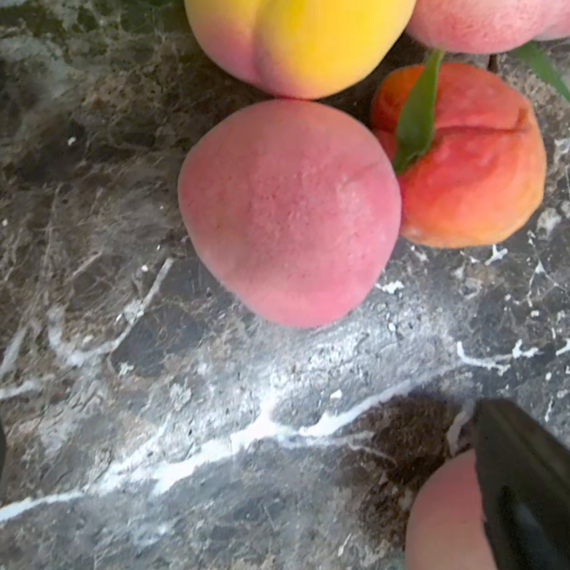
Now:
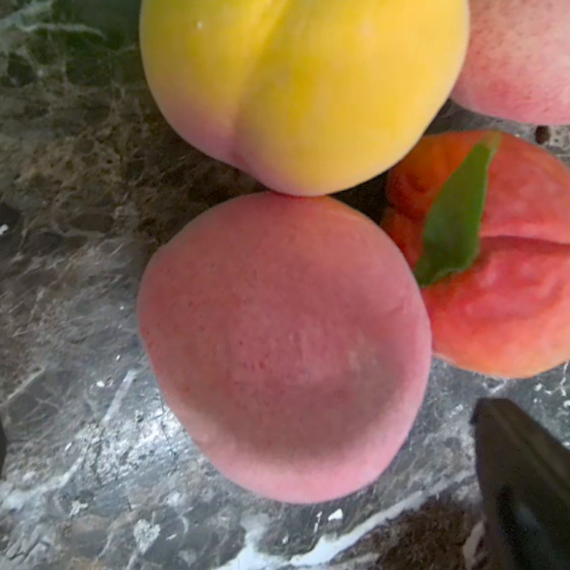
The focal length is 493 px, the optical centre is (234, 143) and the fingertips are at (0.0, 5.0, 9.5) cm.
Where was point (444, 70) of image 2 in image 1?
out of view
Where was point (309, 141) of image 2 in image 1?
[307, 45]
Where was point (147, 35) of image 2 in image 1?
out of view
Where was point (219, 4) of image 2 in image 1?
out of view
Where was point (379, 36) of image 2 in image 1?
out of view
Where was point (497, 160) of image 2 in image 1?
[447, 69]
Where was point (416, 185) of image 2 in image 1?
[391, 103]
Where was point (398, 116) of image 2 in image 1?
[371, 27]
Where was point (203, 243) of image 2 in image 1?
[229, 127]
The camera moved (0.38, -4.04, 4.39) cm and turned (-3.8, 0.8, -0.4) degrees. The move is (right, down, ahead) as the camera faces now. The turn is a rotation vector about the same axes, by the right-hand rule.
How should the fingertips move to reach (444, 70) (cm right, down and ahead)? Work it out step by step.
Match in image 1: out of view, so can't triangulate
Depth: about 11.2 cm
Right of the camera = (x - centre x) * depth / focal length = (444 - 234) * 11.2 / 493 = 4.8 cm
Down from the camera = (y - centre y) * depth / focal length = (70 - 143) * 11.2 / 493 = -1.7 cm
From the fingertips = (right, down, depth) - fingertips = (4.8, -1.7, 11.2) - (0.0, 5.0, 9.5) = (4.8, -6.7, 1.7) cm
Is that point where the fingertips would close? no
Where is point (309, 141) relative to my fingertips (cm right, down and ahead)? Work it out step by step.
Match in image 1: (307, 45)
Lens distortion: small
With the camera's turn undone = (307, 45) rotated by (3.8, -0.8, 0.4) degrees = (302, 11)
Parallax in y = 11 - 141 = -130 px
Pixels from centre = 11 - 143 = -132 px
Depth = (focal length * move down - pixels from centre * move ahead) / parallax = (493 * (-4.04) - (-132) * 4.39) / (-130) = (-1991.72 - (-579.48)) / (-130) = -1412.24 / (-130) = 10.9 cm
Right of the camera = (x - centre x) * depth / focal length = (309 - 234) * 10.9 / 493 = 1.7 cm
Down from the camera = (y - centre y) * depth / focal length = (141 - 143) * 10.9 / 493 = 0.0 cm
From the fingertips = (right, down, depth) - fingertips = (1.7, 0.0, 10.9) - (0.0, 5.0, 9.5) = (1.7, -5.0, 1.4) cm
Is that point where the fingertips would close? no
